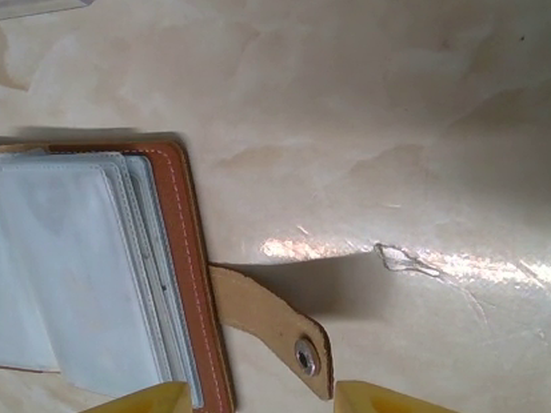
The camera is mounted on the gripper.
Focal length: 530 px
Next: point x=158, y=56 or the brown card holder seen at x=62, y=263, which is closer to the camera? point x=158, y=56
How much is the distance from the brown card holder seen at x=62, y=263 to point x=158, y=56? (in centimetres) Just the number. 8.4
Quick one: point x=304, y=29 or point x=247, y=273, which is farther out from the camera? point x=247, y=273
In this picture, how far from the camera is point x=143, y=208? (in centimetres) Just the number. 16.1
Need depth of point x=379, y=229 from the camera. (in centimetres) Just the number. 13.6
